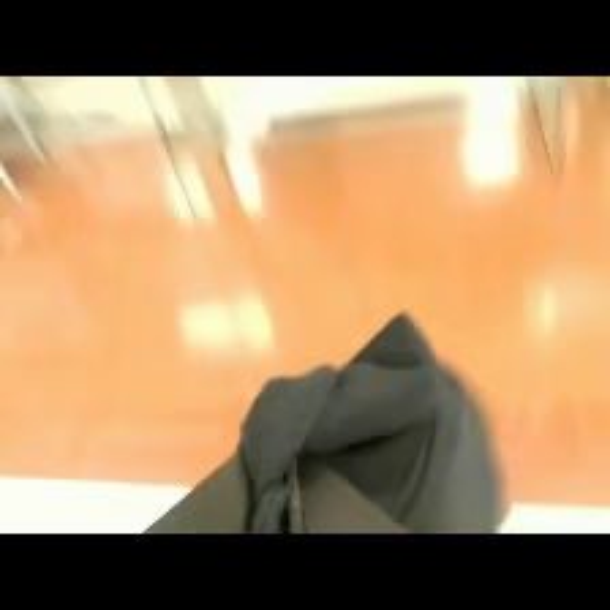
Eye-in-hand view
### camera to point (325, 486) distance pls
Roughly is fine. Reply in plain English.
Point (325, 486) sits about 0.16 metres away.

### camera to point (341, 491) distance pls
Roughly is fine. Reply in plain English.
It's about 0.15 metres away.

